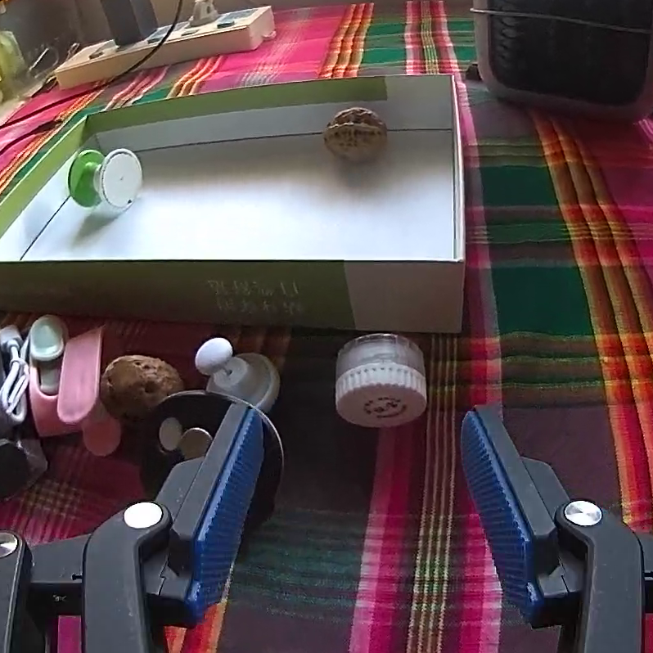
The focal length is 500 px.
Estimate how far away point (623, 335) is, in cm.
16.5
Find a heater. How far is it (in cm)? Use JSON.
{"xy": [574, 20], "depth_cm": 22.4}
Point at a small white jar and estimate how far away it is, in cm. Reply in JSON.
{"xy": [382, 380], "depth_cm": 13.7}
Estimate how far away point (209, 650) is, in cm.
10.9
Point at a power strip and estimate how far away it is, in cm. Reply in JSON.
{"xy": [173, 45], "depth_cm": 43.1}
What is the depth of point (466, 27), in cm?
41.5
